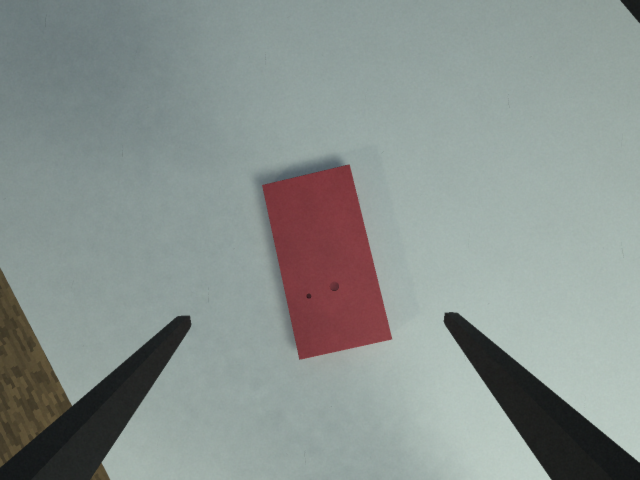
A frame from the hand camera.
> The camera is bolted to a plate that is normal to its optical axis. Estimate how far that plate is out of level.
5°.
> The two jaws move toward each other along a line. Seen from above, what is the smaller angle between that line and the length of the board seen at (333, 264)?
78°.
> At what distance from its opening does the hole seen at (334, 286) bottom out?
0.4 centimetres.
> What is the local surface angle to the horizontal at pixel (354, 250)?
0°.
